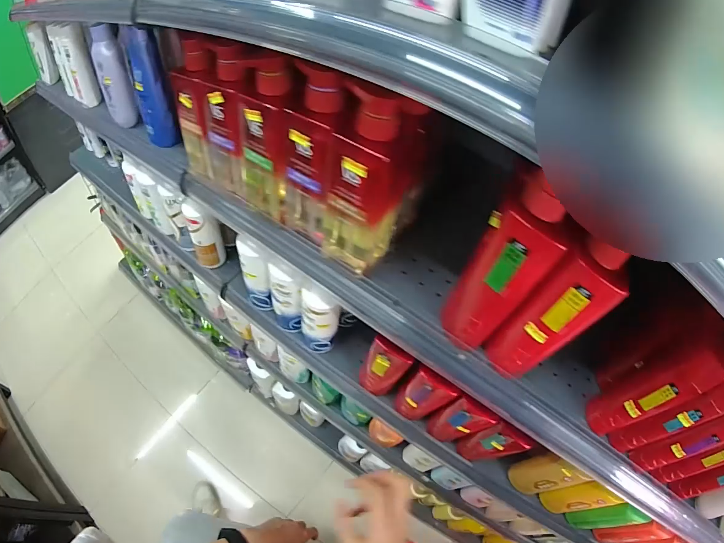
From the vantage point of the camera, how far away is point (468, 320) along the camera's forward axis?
378mm

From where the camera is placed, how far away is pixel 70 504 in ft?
2.943

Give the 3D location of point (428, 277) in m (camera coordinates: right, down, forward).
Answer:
(0.081, 0.007, 0.454)

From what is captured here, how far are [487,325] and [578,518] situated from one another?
548 millimetres

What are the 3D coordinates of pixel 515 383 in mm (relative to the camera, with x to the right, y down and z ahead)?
(174, 122, 384)

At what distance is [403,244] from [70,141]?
1450 mm

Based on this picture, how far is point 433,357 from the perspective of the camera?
0.422m

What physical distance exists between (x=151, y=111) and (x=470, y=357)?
0.564 meters

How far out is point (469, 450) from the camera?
628 mm

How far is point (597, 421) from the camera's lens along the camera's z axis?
1.152ft

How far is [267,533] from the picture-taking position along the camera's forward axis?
0.419m

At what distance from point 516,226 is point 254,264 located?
477 mm

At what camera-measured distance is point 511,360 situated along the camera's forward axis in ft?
1.209

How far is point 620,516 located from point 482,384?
432 mm

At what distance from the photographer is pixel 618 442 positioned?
33.2cm

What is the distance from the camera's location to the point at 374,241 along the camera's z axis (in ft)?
1.368

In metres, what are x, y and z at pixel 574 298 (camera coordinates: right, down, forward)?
(0.169, 0.019, 0.263)
